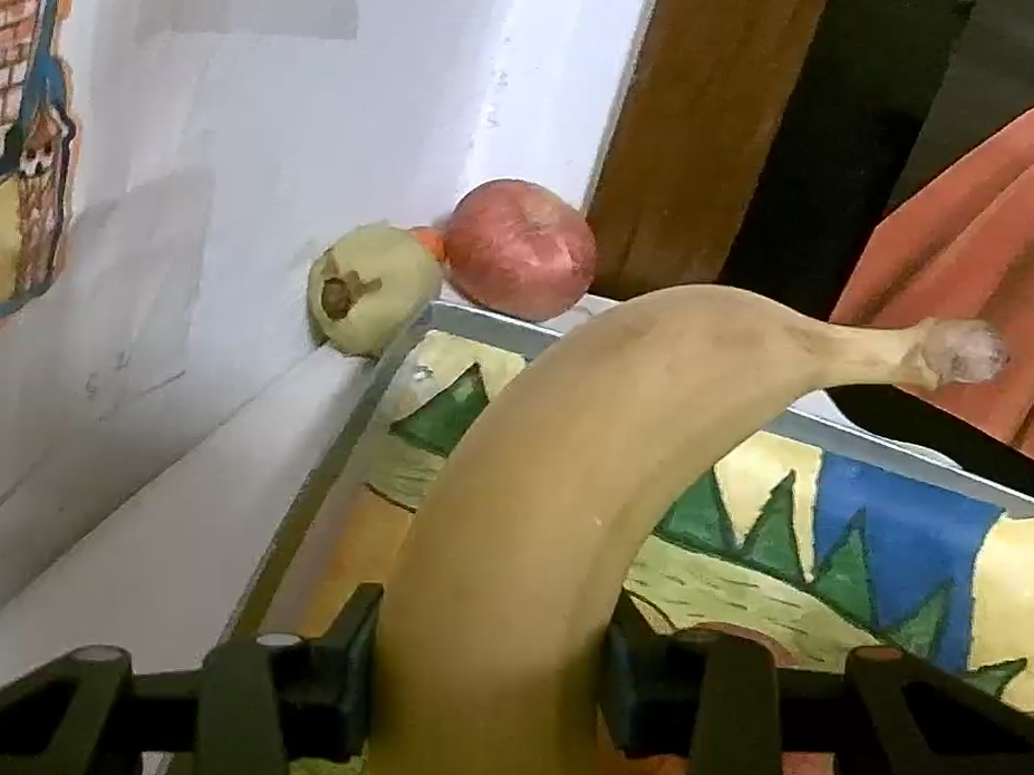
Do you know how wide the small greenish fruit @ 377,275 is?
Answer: 5 centimeters
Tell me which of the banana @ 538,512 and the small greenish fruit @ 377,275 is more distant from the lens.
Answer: the small greenish fruit
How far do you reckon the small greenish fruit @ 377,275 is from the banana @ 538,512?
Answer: 20 centimeters
